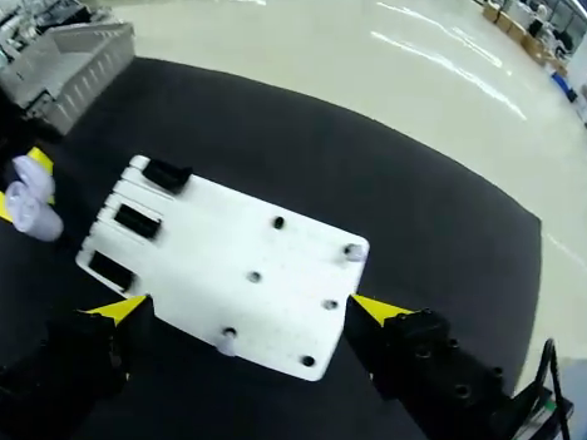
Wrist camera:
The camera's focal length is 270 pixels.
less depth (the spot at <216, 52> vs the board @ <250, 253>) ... the board @ <250, 253>
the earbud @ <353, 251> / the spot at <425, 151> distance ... 21.5 cm
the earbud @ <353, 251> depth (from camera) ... 24.7 cm
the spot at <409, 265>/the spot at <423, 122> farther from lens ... the spot at <423, 122>
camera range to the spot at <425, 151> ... 34.8 cm
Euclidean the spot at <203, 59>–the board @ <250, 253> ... 168.7 cm
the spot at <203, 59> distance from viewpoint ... 144.0 cm
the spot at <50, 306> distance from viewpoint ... 20.6 cm
